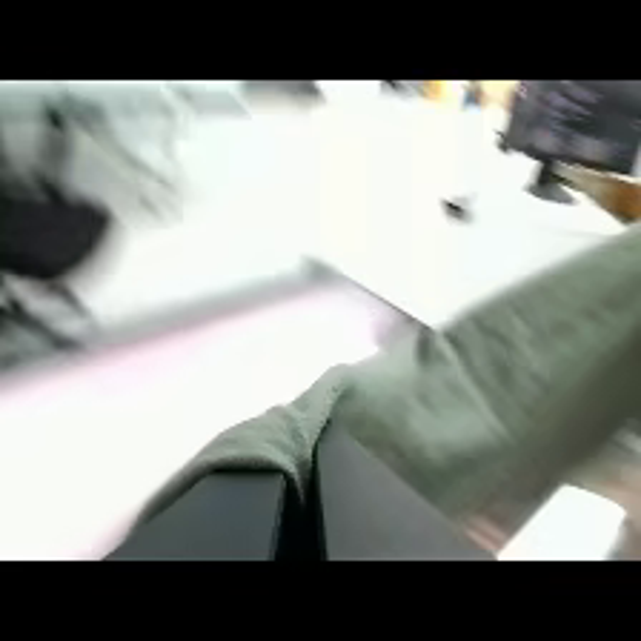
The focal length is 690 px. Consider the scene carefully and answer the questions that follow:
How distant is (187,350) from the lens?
120.3 cm

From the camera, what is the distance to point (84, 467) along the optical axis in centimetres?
92.8

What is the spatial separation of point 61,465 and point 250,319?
1.663ft

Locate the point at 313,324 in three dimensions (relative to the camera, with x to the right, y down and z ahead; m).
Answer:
(0.028, -0.013, 1.352)

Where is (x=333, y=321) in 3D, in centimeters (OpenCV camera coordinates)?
(6.9, -1.9, 137.5)

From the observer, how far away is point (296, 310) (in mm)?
1389

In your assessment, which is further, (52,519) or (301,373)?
(301,373)

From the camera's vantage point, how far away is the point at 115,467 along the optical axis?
0.939 m

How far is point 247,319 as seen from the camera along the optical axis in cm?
132.7

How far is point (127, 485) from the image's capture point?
3.026 feet

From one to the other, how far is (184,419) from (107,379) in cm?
15.2

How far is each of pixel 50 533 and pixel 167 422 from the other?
252 mm

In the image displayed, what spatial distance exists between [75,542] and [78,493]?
0.221ft

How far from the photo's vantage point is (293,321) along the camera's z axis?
1.346 m

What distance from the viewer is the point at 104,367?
1.119 metres

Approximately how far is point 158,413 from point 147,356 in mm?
151

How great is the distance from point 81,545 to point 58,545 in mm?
27

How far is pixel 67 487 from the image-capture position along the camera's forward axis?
0.894 metres

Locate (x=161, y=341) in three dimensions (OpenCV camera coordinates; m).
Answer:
(-0.241, 0.019, 1.211)
